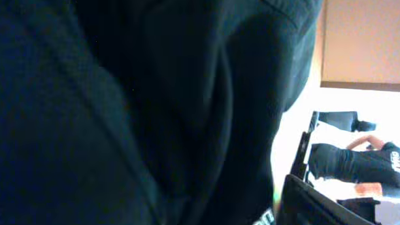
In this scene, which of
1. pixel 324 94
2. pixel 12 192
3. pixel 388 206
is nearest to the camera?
pixel 12 192

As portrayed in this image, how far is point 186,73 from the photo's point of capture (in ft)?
0.290

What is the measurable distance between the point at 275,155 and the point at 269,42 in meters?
0.279

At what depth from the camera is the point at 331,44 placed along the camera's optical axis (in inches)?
29.67

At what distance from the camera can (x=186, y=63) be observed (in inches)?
3.46

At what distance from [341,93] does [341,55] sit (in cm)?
14.8

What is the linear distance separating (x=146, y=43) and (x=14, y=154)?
55 millimetres

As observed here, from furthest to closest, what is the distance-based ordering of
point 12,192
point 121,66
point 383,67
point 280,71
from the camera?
point 383,67 → point 280,71 → point 121,66 → point 12,192

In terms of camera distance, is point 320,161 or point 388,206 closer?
point 388,206

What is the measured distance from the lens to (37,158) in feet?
0.207

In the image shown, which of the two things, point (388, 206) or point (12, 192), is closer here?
point (12, 192)

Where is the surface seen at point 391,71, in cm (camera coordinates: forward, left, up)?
(68.9, -64.2, 13.7)

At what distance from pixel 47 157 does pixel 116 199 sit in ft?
0.091

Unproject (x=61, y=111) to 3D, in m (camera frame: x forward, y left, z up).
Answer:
(0.068, 0.044, 0.000)

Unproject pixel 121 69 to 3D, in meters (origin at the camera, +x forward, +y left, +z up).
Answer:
(0.083, 0.030, 0.017)

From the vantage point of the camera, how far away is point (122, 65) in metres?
0.083

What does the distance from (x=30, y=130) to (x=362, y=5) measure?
90.7 centimetres

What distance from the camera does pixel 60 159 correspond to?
0.218 feet

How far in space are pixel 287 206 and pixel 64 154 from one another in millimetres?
88

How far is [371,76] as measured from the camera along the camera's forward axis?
72.5cm

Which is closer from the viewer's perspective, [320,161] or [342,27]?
[320,161]

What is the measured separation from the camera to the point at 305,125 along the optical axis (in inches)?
22.54

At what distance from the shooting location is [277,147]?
345 millimetres
